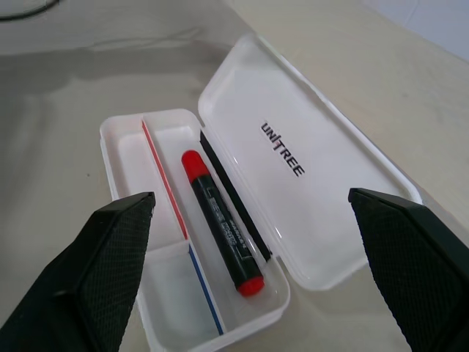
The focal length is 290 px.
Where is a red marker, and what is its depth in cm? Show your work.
Position in the image: (221, 221)
Edges: (209, 228), (231, 217)
Size in pixels = sqrt((231 - 209)**2 + (228 - 217)**2) = 25 px
Real size ~ 1.7 cm
Depth = focal length * real size / size in pixels = 290 * 1.7 / 25 = 19.7 cm
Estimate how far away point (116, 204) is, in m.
0.08
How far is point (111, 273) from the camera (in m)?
0.07
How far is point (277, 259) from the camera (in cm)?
19.8
